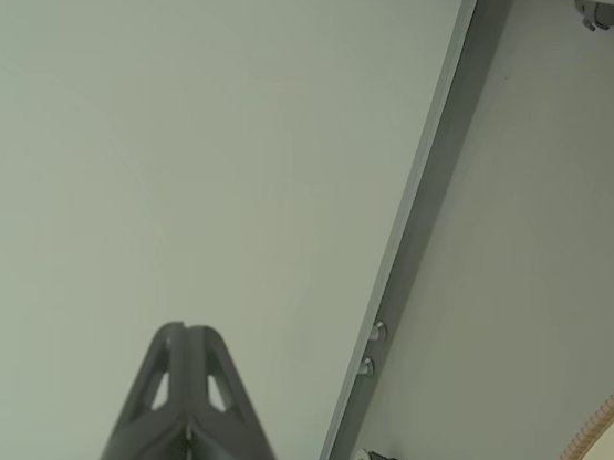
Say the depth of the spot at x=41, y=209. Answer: approximately 28.2 in
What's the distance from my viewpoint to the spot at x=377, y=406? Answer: approximately 42.0 in
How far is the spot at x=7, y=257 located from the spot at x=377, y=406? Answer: approximately 28.7 in
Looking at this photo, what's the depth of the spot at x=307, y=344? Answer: approximately 37.8 in
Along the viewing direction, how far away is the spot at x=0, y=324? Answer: approximately 30.4 in
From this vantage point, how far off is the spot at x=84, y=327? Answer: approximately 32.2 in
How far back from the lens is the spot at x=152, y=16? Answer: approximately 26.1 in
